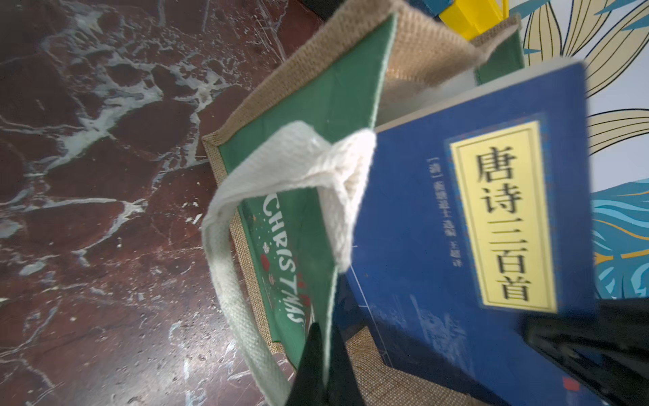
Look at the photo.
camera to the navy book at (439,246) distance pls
About 130 mm
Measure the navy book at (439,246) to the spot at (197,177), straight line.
About 242 mm
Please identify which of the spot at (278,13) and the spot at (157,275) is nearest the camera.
The spot at (157,275)
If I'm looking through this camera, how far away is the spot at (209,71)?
About 264 mm
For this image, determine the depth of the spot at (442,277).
About 137 mm
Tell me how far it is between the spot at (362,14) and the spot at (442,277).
About 132 mm
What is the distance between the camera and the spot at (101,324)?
About 197 mm
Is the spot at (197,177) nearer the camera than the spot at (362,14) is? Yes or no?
No
